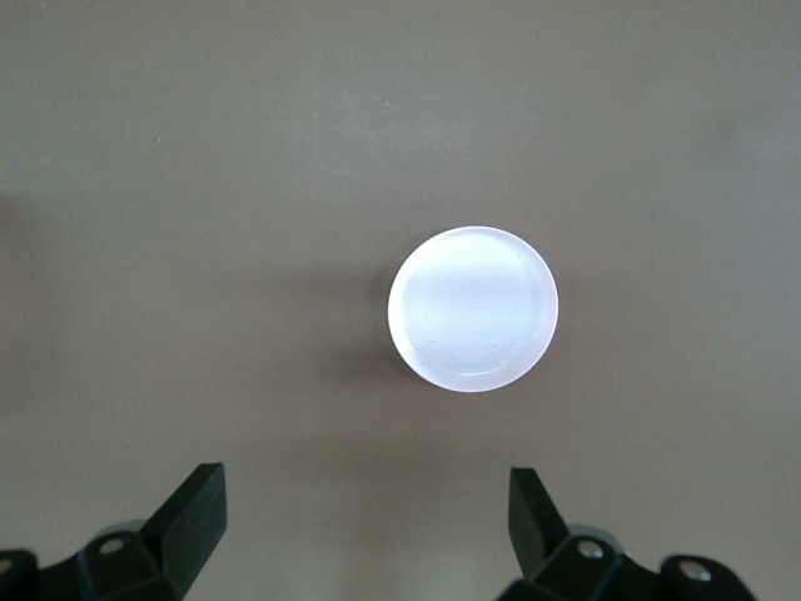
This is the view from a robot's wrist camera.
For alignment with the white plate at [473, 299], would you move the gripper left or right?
Right, I think.

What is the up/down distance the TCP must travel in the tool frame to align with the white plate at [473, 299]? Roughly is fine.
19 millimeters up relative to the gripper axis.

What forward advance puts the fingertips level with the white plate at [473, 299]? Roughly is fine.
I'd say 376 millimeters.

